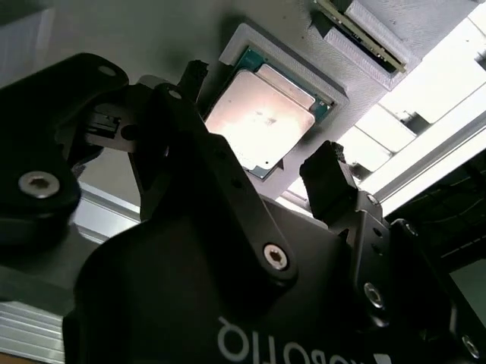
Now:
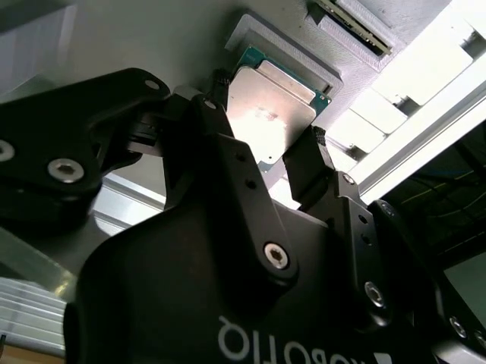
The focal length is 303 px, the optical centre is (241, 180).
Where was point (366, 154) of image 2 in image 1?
[370, 172]
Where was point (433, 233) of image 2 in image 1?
[429, 238]
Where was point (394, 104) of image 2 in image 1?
[401, 120]
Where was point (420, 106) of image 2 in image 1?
[430, 124]
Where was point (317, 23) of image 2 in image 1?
[322, 35]
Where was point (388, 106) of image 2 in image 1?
[395, 123]
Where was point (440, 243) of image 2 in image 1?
[436, 249]
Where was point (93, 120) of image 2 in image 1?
moved
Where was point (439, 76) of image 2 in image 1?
[451, 93]
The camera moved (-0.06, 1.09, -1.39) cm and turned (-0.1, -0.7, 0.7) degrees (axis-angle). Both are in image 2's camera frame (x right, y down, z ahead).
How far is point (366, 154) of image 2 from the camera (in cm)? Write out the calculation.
Match in image 1: (370, 172)
Lens distortion: small
Without the rotation = (370, 172) rotated by (0.1, 0.7, -0.7) degrees = (374, 170)
Disparity in y = 170 - 154 = 16 px
Pixels from centre = 170 - 180 = -10 px
Depth = (focal length * move down - pixels from centre * move ahead) / disparity = (303 * 1.09 - (-10) * (-1.39)) / 16 = (330.27 - 13.9) / 16 = 316.37 / 16 = 19.8 cm
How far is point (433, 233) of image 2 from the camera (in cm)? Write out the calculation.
Match in image 1: (429, 238)
Lens distortion: small
Without the rotation = (429, 238) rotated by (0.1, 0.7, -0.7) degrees = (435, 236)
Disparity in y = 236 - 233 = 3 px, too small to triangulate
Depth by eye ≈ 139.3 cm
